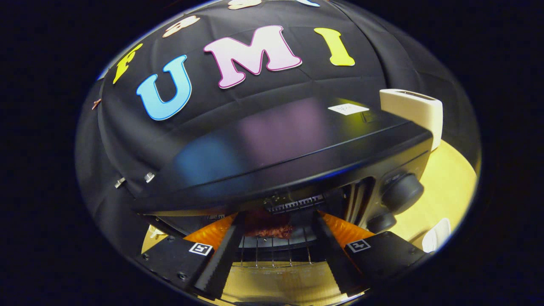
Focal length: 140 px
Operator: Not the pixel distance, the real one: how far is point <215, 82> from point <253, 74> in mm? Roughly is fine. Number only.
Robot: 152
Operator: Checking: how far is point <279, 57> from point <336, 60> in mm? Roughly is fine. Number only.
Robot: 266
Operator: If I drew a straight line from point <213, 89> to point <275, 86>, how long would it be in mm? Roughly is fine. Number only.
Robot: 241
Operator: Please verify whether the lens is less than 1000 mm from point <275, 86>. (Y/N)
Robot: Y
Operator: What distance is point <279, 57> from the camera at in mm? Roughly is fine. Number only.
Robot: 400
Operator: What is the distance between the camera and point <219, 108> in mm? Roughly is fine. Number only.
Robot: 483
